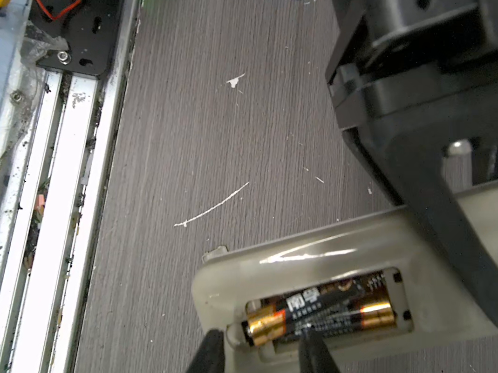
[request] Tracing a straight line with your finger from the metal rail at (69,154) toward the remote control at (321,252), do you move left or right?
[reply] right
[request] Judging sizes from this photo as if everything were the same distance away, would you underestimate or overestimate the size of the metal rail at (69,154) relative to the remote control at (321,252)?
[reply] underestimate
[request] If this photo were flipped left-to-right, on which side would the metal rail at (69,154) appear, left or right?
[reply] right
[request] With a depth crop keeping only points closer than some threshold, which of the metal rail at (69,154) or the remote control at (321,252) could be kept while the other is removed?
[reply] the remote control
